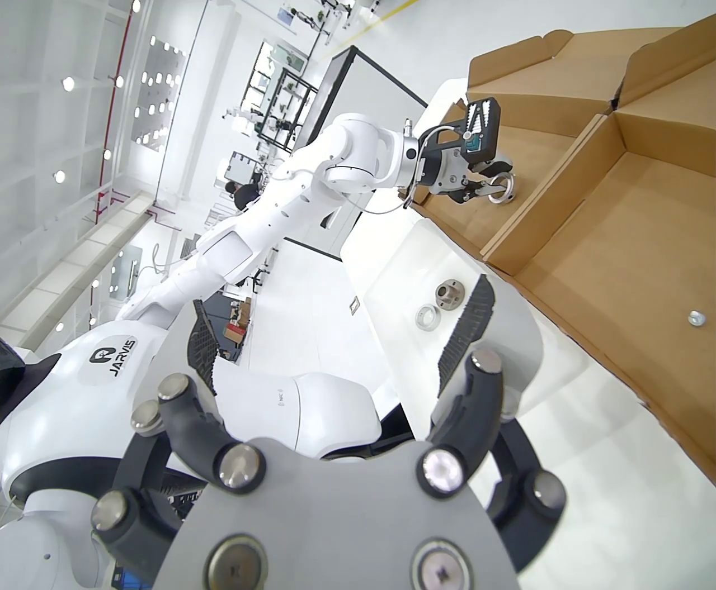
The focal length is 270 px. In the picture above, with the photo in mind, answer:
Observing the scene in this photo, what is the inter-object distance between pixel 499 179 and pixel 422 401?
391 millimetres

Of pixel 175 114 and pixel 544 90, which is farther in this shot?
pixel 175 114

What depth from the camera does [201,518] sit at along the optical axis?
0.160 feet

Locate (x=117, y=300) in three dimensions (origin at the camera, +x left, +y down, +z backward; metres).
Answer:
(4.783, 0.303, -5.672)

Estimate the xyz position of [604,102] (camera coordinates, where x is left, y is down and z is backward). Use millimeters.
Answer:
(-306, -214, -272)

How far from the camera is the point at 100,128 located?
4.57 meters

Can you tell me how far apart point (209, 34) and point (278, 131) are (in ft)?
11.16

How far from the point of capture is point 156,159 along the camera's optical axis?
5.55m

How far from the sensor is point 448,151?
0.38 meters

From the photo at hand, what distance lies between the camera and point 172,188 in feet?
18.88

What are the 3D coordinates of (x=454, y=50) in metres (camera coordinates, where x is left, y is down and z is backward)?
(-0.890, -1.843, -1.950)

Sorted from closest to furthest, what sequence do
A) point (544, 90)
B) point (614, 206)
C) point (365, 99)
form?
point (614, 206) → point (544, 90) → point (365, 99)

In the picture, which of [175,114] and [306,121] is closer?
[306,121]

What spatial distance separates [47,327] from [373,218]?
5614mm

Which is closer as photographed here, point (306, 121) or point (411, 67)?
point (306, 121)

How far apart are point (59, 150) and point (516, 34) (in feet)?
19.61

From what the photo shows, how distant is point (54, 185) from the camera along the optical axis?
405.7 cm

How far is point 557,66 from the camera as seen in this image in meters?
0.41

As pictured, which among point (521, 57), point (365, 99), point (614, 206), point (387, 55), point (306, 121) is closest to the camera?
point (614, 206)

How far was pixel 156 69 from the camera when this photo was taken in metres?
4.82

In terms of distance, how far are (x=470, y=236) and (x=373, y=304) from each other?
0.30 metres

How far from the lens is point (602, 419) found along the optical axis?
24.8 centimetres

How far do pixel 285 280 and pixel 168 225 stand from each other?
3554 mm
